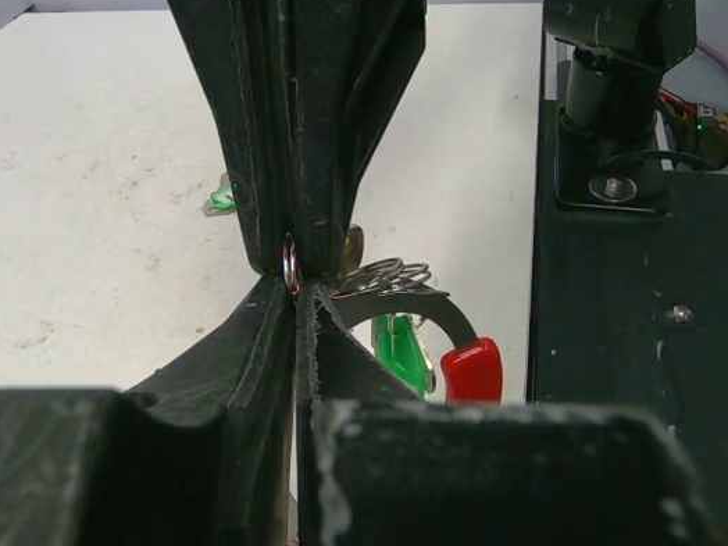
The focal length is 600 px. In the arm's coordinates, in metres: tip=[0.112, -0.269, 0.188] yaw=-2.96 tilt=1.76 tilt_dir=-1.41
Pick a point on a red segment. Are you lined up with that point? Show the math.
Red segment: pixel (471, 364)
Where the gripper would land if it went straight down: (294, 288)
Gap right in the image: about 0.045 m
Gap up in the image: about 0.002 m
Image right, in the arm's axes = (cos(yaw), sin(yaw)) = (cos(-2.96), sin(-2.96)) = (-0.984, -0.181)
Image up, in the arm's axes = (-sin(yaw), cos(yaw)) = (0.181, -0.984)
Move = gap right * image right + gap up * image up = 0.045 * (-0.984, -0.181) + 0.002 * (0.181, -0.984) = (-0.044, -0.010) m
New position = tip + move = (0.112, -0.269) + (-0.044, -0.010) = (0.068, -0.279) m
Length of the move = sqrt((-0.044)^2 + (-0.010)^2) = 0.045 m
Lined up (within 0.02 m)? 0.045 >= 0.02, so no
